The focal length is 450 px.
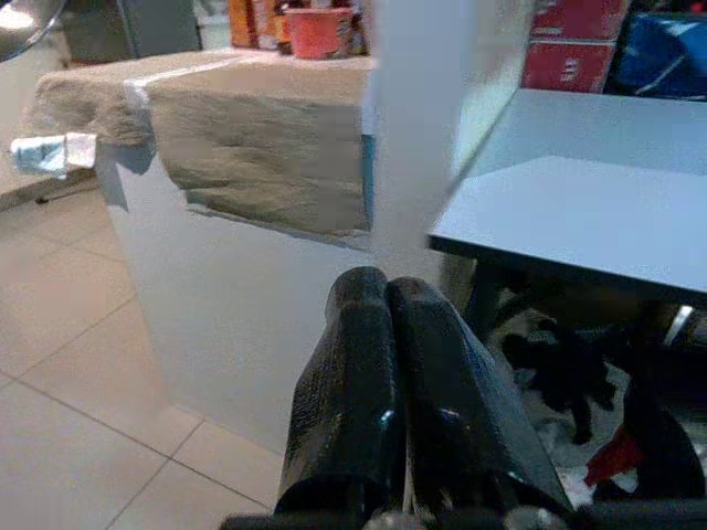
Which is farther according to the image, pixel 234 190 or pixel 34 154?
pixel 34 154

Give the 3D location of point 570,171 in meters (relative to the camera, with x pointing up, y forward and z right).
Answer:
(0.104, 0.522, 0.254)

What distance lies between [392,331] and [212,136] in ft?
1.92

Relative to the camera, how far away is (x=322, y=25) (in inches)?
31.43

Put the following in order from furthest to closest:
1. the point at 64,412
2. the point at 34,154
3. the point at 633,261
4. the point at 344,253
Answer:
the point at 64,412 → the point at 34,154 → the point at 344,253 → the point at 633,261

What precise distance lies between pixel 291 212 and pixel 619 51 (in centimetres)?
80.0

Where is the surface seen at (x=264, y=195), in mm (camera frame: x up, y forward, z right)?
(87, 605, -121)

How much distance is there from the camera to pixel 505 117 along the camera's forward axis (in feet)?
2.43

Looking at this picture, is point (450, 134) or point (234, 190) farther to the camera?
point (234, 190)

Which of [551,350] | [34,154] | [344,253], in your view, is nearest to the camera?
[344,253]

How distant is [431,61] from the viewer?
43.1 centimetres

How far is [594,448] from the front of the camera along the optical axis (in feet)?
2.48

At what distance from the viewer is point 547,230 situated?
1.287ft

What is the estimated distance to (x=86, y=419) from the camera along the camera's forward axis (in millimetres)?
1067

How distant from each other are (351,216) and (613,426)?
62.8 centimetres

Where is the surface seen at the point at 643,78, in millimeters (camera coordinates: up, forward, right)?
(374, 916, 596)

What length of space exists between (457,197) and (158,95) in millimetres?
433

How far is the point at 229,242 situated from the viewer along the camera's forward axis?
0.71m

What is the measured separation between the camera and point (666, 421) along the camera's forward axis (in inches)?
33.25

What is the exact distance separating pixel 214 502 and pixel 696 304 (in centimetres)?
89.4

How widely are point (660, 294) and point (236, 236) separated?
54.9cm

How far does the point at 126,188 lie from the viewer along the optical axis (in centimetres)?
77.6

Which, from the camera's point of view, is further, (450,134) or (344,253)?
(344,253)
